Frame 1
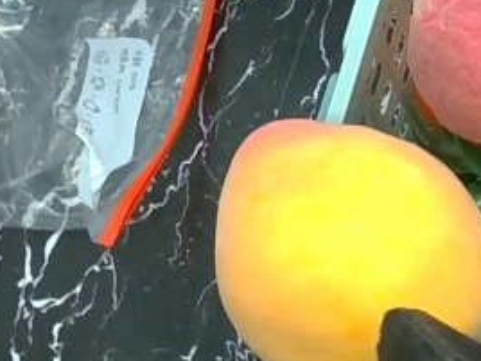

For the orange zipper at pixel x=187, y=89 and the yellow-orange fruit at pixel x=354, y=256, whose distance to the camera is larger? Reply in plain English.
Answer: Of the orange zipper at pixel x=187, y=89 and the yellow-orange fruit at pixel x=354, y=256, the more remote from the camera is the orange zipper.
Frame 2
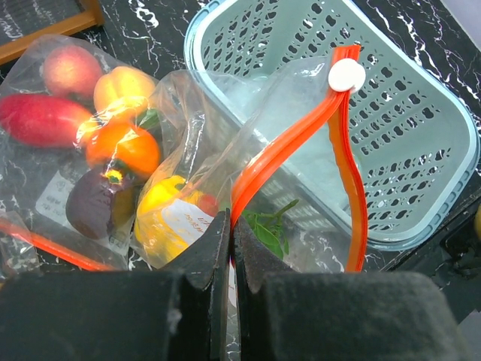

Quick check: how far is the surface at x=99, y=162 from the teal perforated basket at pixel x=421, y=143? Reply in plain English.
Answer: Straight-line distance, the surface at x=99, y=162 to the teal perforated basket at pixel x=421, y=143: 38.0 centimetres.
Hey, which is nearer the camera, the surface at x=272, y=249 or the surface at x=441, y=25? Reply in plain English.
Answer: The nearer to the camera, of the surface at x=272, y=249 and the surface at x=441, y=25, is the surface at x=272, y=249.
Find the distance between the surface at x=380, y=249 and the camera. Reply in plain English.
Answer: Relative to the camera, the surface at x=380, y=249 sits at a depth of 25.6 centimetres.
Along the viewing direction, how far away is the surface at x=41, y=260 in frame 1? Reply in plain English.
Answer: The surface at x=41, y=260 in frame 1 appears at a camera distance of 49.1 centimetres.
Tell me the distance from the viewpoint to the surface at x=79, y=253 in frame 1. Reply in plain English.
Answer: The range from the camera to the surface at x=79, y=253 in frame 1 is 48.2 centimetres.
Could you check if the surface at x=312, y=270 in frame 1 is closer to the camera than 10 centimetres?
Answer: No.
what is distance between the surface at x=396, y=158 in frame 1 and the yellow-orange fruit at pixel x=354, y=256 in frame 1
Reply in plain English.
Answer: Taking depth into account, the surface at x=396, y=158 in frame 1 and the yellow-orange fruit at pixel x=354, y=256 in frame 1 are 3.1 centimetres apart.
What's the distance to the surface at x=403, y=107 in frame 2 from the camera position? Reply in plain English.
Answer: Looking through the camera, the surface at x=403, y=107 in frame 2 is about 35.1 centimetres away.
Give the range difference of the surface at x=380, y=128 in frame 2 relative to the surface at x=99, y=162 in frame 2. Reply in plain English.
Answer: Depth-wise, the surface at x=380, y=128 in frame 2 exceeds the surface at x=99, y=162 in frame 2 by 6.1 centimetres.
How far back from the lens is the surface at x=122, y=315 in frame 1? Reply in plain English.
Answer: The estimated depth of the surface at x=122, y=315 in frame 1 from the camera is 46.1 centimetres.
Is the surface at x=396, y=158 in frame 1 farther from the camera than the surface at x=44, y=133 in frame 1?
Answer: No.
